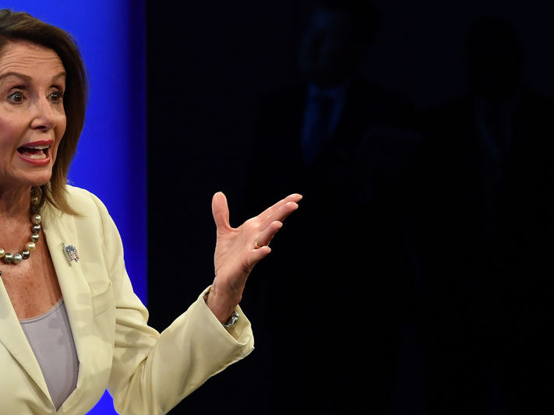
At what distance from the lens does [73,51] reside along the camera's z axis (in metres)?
3.58

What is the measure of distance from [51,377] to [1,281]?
251mm

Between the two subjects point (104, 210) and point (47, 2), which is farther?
point (47, 2)

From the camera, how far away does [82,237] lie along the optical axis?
3.69 metres

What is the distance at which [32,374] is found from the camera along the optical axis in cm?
314

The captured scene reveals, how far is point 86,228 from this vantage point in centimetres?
371

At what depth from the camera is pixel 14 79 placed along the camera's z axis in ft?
10.7

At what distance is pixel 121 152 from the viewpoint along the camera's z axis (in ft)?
19.6

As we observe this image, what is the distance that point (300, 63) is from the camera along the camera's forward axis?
535 centimetres

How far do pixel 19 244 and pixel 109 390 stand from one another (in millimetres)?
596

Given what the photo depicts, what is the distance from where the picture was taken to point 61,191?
3.66 metres

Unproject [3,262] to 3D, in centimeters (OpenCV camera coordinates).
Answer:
(-61, 12, 340)

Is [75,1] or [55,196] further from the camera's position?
[75,1]

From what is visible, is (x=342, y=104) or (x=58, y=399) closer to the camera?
(x=58, y=399)

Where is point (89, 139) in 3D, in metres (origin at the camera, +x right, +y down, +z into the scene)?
(-0.71, -0.26, 5.75)

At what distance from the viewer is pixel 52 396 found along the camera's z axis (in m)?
3.31

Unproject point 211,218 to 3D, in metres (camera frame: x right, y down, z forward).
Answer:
(-0.25, 0.04, 5.83)

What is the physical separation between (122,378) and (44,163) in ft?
2.26

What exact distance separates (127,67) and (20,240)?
99.2 inches

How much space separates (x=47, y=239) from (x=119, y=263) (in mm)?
312

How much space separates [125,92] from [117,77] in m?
0.09
